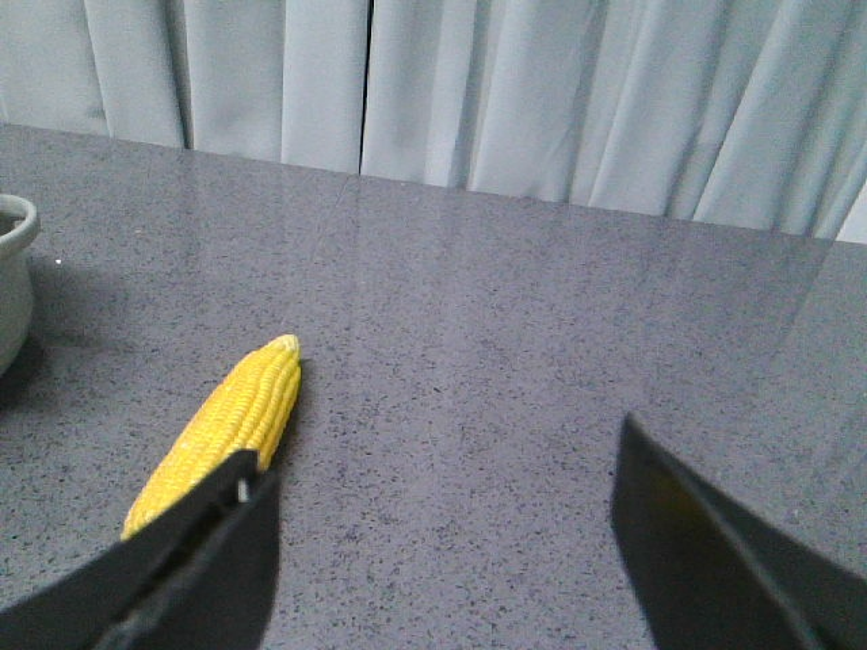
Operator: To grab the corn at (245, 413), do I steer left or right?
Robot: left
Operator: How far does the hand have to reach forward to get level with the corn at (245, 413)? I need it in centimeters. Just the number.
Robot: 22.3
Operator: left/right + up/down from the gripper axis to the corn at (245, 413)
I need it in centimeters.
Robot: left by 10.5, down by 11.0
